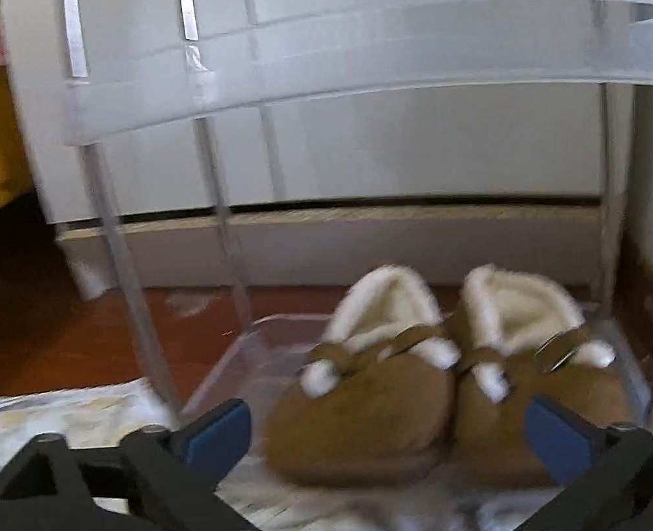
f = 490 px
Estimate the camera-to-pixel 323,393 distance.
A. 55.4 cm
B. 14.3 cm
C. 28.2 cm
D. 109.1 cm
C

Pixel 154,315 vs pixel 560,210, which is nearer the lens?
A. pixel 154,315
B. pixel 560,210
B

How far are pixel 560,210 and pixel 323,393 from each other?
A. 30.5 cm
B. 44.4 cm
A

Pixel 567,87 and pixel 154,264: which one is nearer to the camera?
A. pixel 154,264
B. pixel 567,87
B

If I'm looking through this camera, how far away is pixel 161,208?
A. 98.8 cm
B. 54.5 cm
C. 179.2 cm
B

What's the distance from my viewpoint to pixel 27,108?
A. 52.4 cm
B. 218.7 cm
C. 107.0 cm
A

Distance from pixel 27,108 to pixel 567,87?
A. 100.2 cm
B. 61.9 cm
B

